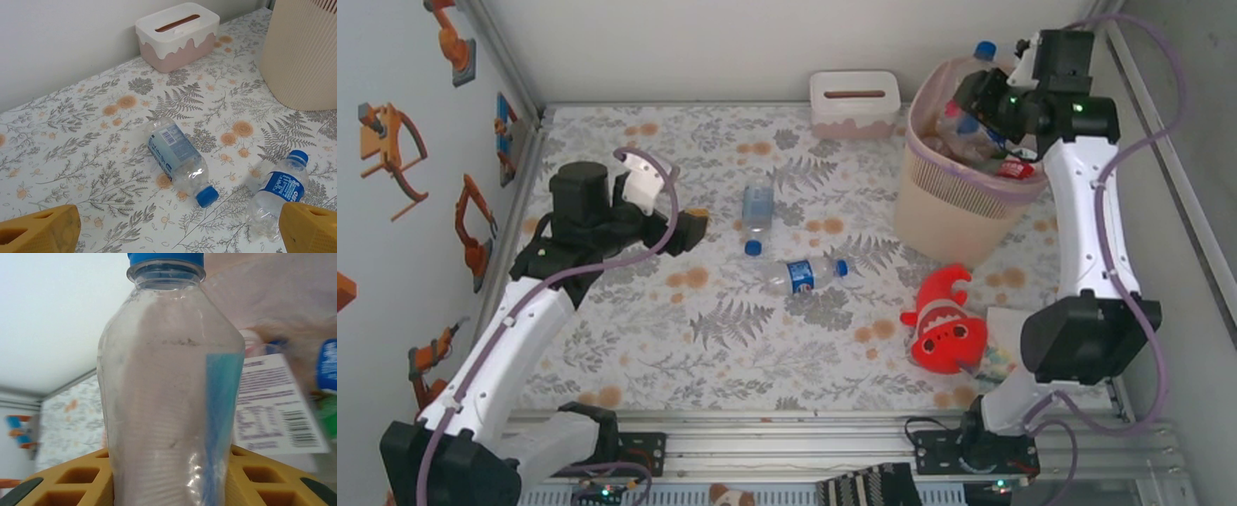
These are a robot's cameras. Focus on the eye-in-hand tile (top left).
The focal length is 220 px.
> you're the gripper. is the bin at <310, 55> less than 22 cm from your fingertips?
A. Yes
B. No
B
